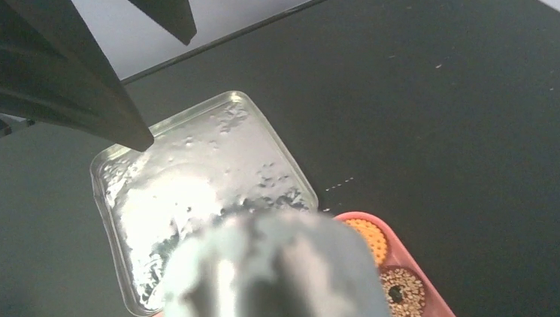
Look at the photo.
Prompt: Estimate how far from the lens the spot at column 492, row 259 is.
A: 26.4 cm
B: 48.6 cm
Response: A

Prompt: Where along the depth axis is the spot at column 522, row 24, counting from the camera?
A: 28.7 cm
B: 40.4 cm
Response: B

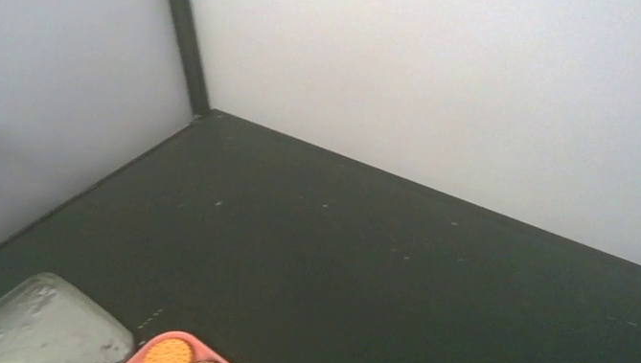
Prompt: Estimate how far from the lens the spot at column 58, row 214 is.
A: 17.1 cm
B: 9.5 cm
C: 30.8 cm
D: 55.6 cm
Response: D

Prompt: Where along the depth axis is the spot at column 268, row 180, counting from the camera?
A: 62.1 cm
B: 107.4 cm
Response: A

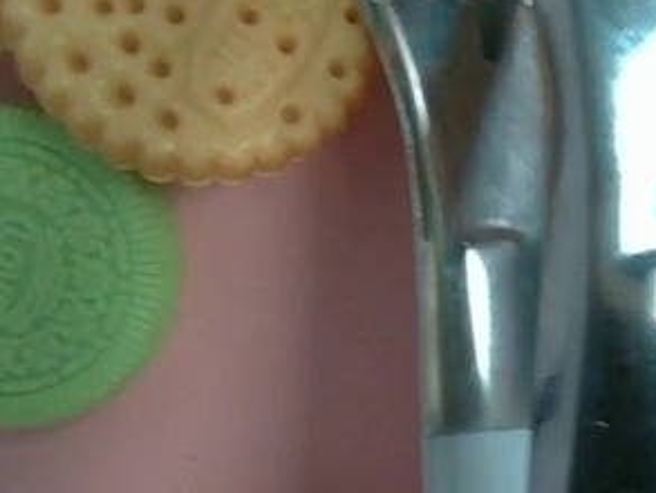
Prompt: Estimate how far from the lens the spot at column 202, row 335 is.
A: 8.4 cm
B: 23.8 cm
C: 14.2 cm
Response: C

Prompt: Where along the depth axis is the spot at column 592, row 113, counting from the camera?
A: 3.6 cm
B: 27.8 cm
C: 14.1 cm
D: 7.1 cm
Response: D

